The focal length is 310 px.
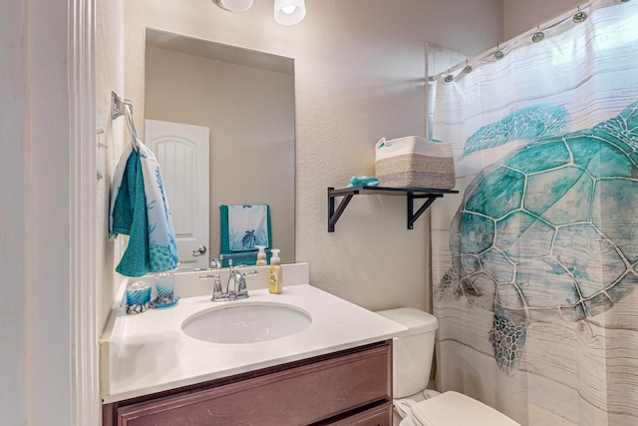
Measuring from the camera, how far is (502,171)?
1.43 m

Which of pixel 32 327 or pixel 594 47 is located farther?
pixel 594 47

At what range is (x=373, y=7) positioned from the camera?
161cm

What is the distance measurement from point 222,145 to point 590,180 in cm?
141

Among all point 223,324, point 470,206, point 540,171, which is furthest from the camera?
point 470,206

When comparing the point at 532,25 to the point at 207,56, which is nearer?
the point at 207,56

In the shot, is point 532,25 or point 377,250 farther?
point 532,25

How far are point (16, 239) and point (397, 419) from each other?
158cm

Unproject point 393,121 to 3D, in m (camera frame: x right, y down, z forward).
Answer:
(0.40, -0.49, 1.66)

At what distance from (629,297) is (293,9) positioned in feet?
5.43

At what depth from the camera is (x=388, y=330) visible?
0.89 meters

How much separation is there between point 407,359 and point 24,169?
149cm

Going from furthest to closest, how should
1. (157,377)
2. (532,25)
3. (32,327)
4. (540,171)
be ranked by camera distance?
1. (532,25)
2. (540,171)
3. (157,377)
4. (32,327)

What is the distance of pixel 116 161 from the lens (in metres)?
0.93

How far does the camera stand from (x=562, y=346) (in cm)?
124

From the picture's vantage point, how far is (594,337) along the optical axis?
1117 mm

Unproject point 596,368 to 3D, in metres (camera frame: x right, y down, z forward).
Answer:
(0.99, 0.55, 1.10)

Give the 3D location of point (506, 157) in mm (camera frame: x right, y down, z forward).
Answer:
(862, -256, 1416)

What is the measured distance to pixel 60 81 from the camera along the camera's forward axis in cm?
31

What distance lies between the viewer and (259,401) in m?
0.71

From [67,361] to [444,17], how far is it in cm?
225

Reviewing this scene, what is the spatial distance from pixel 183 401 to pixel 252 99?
1123mm

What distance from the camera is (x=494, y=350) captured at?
1.46 m
